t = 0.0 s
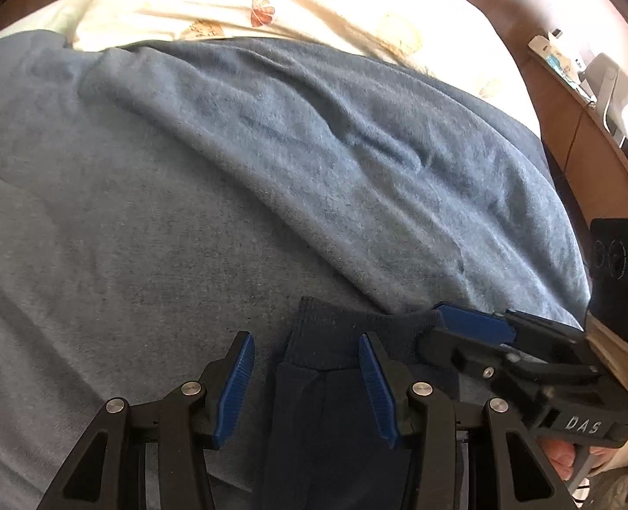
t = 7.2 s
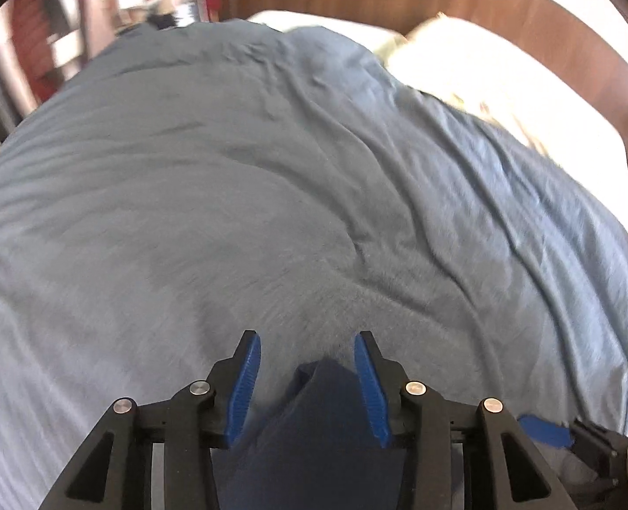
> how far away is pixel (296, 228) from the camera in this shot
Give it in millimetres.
About 261 mm.
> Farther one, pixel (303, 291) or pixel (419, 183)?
Pixel (419, 183).
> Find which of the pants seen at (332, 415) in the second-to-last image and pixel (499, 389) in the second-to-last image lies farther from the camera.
The pants seen at (332, 415) in the second-to-last image.
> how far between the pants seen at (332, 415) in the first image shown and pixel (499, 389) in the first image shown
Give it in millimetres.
About 77 mm.
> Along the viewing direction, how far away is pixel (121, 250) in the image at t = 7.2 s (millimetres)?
About 229 mm.
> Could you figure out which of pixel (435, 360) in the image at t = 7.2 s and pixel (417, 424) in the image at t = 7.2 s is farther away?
Pixel (435, 360) in the image at t = 7.2 s.
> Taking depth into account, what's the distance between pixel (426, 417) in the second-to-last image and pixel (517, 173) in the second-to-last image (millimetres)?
About 247 mm.
